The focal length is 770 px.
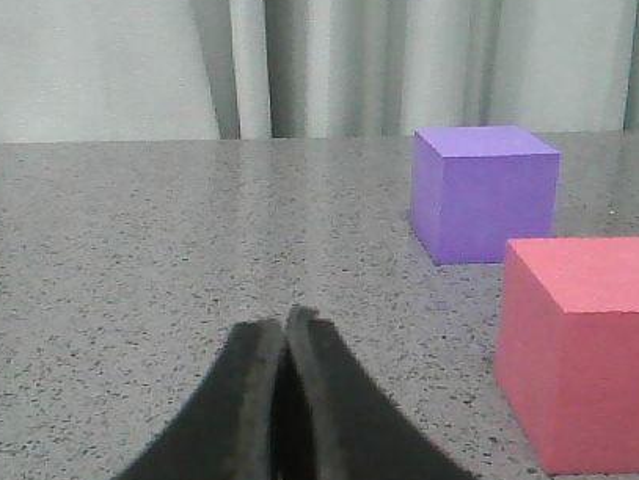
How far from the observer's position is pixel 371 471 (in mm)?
76

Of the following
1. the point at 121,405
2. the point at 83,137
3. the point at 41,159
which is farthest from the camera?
the point at 83,137

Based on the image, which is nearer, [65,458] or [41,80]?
[65,458]

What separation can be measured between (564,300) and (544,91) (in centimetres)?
47.0

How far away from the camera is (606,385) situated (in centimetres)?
24.8

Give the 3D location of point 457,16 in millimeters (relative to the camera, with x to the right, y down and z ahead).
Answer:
(114, -184, 632)

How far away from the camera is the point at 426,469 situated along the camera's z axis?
7.7 cm

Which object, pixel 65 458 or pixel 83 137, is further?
pixel 83 137

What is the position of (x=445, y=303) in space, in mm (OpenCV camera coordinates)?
(59, 30, 370)

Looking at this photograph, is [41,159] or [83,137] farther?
[83,137]

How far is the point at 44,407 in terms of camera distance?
0.290m

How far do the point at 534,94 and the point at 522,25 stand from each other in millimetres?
61

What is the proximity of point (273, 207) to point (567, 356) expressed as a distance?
0.278 metres

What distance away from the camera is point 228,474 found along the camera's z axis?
0.245 feet

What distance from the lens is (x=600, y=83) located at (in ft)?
2.192

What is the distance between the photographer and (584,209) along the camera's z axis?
1.622ft

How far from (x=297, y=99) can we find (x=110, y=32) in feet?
0.544

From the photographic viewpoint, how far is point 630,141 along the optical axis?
648mm

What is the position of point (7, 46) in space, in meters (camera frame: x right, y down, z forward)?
(-0.254, -0.157, 0.609)

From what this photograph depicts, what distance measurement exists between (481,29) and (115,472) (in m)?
0.526

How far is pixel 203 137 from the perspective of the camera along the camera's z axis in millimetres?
657

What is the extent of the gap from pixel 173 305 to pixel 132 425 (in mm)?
94

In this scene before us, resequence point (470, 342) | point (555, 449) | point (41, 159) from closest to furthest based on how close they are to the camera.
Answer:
point (555, 449) → point (470, 342) → point (41, 159)
